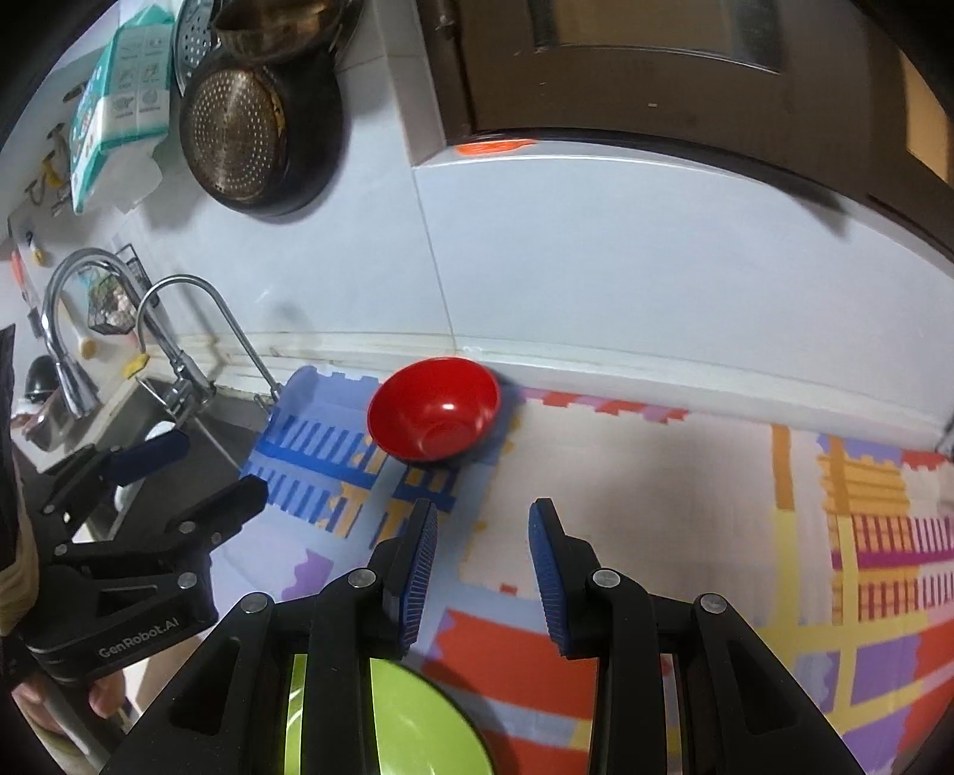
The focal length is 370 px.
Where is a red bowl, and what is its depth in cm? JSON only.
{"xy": [435, 407], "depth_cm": 36.3}
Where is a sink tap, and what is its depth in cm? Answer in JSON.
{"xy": [190, 372], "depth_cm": 47.8}
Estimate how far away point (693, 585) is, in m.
0.231
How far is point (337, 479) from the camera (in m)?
0.352
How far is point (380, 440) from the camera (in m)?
0.303
